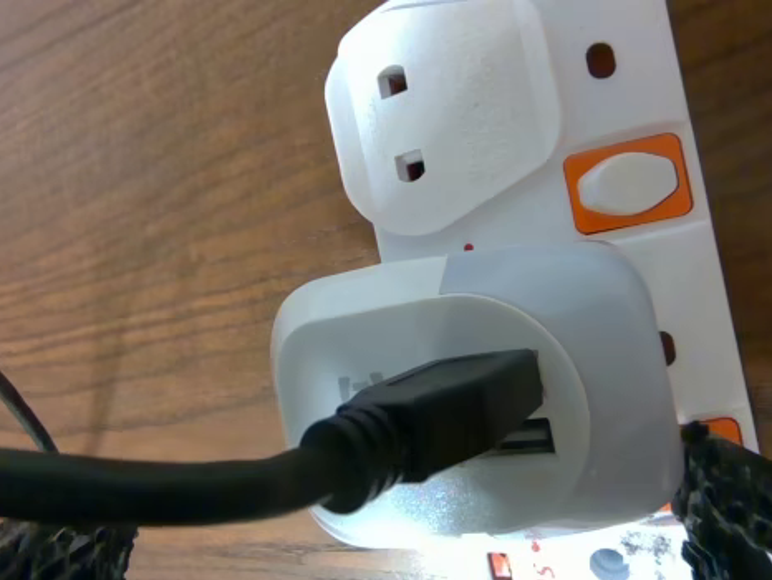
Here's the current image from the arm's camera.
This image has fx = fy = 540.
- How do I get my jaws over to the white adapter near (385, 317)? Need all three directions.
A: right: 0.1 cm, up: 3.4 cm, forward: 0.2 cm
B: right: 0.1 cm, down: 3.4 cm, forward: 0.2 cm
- A
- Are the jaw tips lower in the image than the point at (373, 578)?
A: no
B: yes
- A
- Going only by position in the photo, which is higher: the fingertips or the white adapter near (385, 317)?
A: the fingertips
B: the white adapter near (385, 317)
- B
